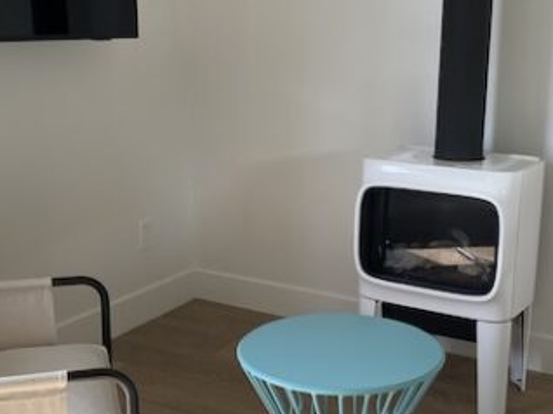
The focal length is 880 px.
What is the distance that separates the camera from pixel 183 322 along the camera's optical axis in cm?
377

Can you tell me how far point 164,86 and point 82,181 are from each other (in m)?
0.61

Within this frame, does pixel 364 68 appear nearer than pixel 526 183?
No

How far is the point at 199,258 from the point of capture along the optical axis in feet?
13.2

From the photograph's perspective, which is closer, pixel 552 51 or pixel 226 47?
pixel 552 51

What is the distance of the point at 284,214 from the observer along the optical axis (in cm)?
379

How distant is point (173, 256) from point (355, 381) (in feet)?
6.77

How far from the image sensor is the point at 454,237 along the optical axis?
306cm

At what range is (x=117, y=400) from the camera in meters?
2.18

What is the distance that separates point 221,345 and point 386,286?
32.3 inches

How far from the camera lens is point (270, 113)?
3.72 m

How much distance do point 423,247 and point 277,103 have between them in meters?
0.97

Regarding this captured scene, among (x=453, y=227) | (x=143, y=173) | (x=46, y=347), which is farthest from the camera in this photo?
(x=143, y=173)

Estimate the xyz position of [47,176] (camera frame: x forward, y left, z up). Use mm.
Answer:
(3220, 834, 111)

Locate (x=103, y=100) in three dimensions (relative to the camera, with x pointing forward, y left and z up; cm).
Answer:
(342, 67, 41)

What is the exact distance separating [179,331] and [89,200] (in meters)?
0.68

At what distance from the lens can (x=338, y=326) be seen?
2.30m

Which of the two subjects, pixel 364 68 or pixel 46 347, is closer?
pixel 46 347

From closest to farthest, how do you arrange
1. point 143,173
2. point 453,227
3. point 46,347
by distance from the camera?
point 46,347
point 453,227
point 143,173

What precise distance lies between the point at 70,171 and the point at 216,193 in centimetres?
80

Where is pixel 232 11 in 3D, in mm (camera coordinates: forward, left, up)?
(3706, 186, 822)

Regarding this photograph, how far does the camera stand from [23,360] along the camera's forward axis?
2.32 meters

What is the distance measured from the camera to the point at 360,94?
3.49 metres
